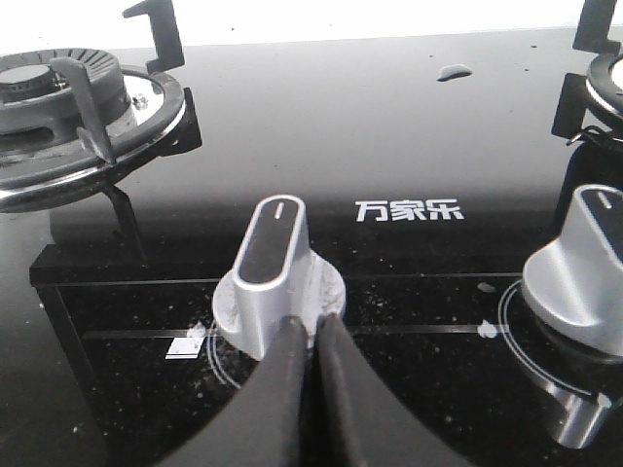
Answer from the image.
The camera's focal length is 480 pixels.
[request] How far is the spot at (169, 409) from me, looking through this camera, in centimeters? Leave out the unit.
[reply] 14.6
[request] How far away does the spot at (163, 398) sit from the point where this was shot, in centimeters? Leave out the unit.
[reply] 14.9
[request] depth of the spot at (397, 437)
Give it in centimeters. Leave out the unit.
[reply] 6.8
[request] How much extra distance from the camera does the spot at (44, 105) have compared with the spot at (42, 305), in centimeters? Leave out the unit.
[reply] 8.6
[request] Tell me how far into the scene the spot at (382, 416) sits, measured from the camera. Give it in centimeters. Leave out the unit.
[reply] 7.3
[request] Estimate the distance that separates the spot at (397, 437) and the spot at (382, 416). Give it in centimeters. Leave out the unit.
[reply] 0.6
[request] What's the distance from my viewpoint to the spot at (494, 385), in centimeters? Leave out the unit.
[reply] 14.5
